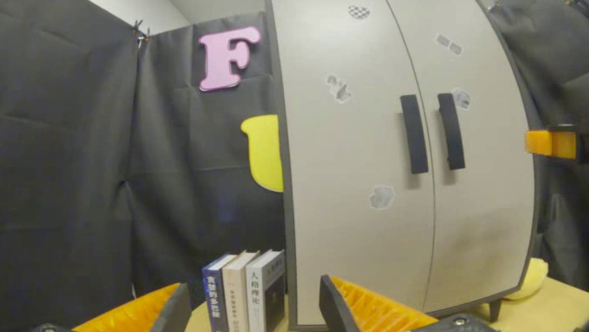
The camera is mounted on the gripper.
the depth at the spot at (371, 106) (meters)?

I'd estimate 0.459 meters.

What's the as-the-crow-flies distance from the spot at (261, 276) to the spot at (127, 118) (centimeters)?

~90.2 centimeters

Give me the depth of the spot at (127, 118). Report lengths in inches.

The spot at (127, 118) sits about 37.7 inches away.

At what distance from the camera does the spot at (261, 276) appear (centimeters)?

I'd estimate 54.2 centimeters.

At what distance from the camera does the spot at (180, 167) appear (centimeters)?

It's about 98.6 centimeters away.

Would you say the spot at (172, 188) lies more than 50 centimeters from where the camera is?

yes

